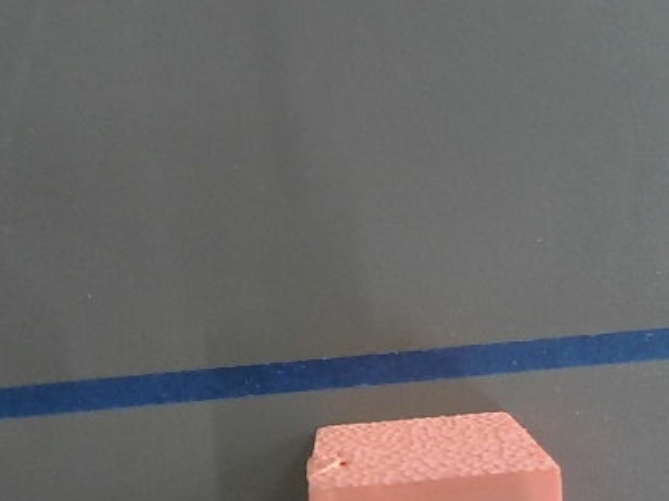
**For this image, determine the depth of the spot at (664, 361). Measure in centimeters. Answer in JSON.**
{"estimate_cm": 22.5}

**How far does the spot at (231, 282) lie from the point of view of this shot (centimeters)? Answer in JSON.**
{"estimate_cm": 22.8}

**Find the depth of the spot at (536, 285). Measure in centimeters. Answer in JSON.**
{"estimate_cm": 22.6}

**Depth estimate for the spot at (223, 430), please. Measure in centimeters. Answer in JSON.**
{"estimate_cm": 22.7}

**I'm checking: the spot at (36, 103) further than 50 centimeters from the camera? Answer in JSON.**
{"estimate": false}

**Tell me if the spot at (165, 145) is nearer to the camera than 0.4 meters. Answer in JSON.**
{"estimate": true}

